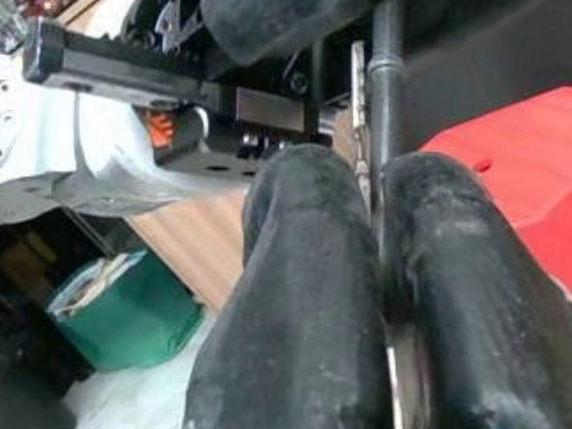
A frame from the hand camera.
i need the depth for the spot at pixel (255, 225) Approximately 8.5 centimeters.
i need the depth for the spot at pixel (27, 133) Approximately 23.2 centimeters.
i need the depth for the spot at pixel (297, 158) Approximately 8.9 centimeters.
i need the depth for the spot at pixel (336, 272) Approximately 6.6 centimeters.
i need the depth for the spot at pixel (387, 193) Approximately 9.0 centimeters.
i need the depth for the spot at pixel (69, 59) Approximately 14.2 centimeters.
